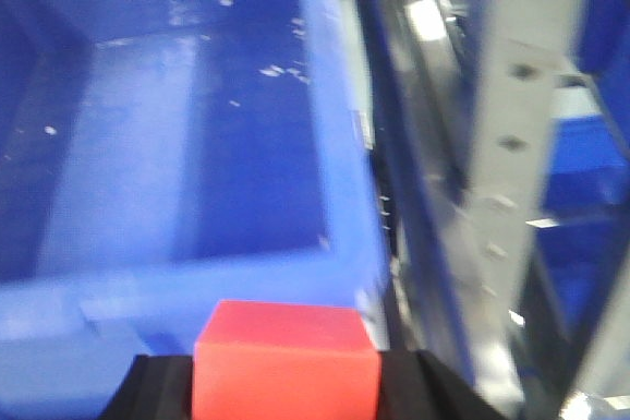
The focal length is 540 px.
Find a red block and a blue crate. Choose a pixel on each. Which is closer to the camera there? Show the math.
Red block: pixel (287, 375), depth ≈ 9.3 cm
Blue crate: pixel (148, 160), depth ≈ 49.6 cm
Depths: 9.3 < 49.6
Closer: red block
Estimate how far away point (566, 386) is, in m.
0.52
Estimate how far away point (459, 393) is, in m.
0.09
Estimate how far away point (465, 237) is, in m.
0.37
